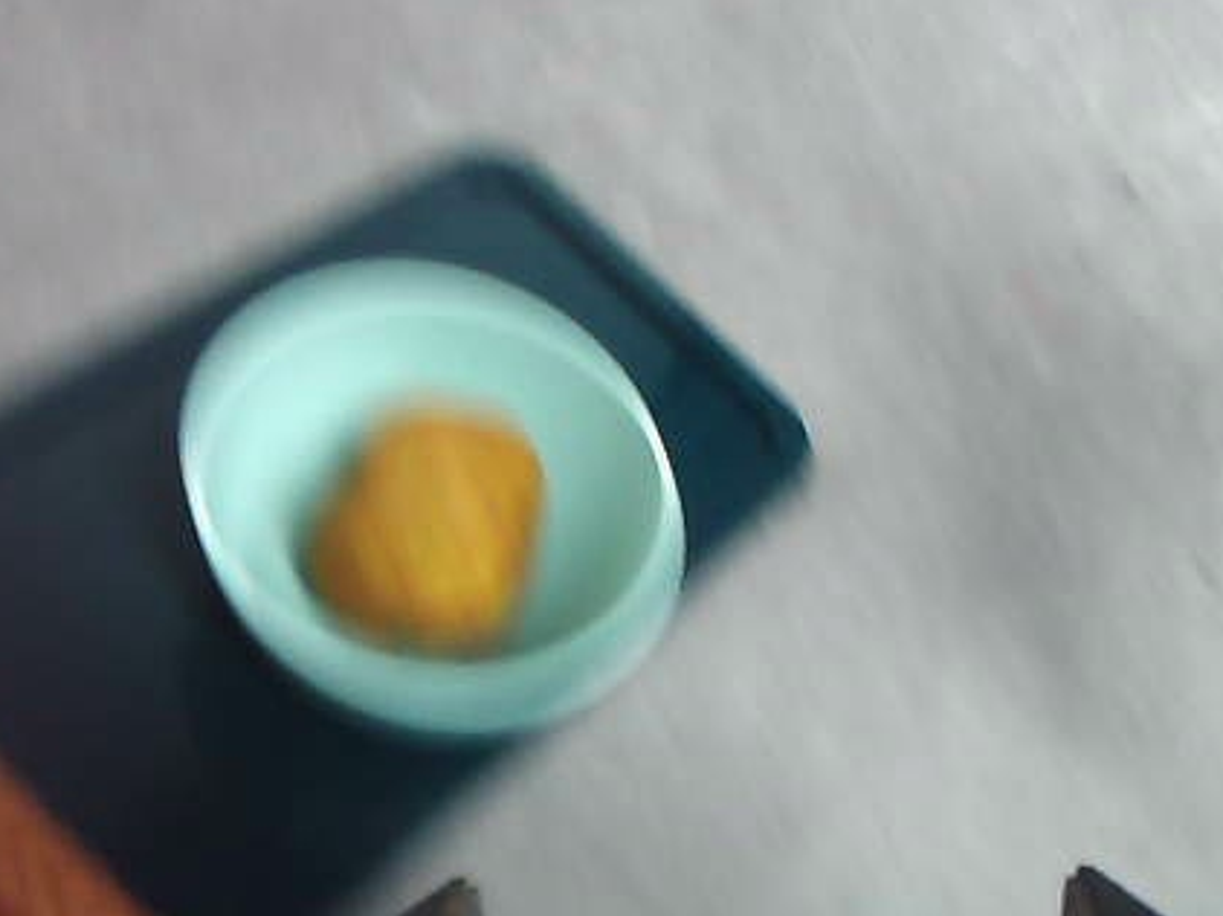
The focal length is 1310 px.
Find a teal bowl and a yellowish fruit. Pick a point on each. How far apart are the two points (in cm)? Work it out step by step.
Teal bowl: pixel (268, 389), depth ≈ 35.4 cm
Yellowish fruit: pixel (427, 529), depth ≈ 34.6 cm
Difference in the image plane ≈ 5.8 cm
Depth difference = 35.4 - 34.6 = 0.8 cm
Total distance = sqrt(difference in the image plane^2 + depth difference^2) = sqrt(5.8^2 + 0.8^2) = 5.9 cm
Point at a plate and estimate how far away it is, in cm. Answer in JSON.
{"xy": [4, 563], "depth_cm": 33.9}
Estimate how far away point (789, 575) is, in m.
0.434
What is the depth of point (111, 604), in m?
0.346
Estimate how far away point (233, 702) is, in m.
0.346
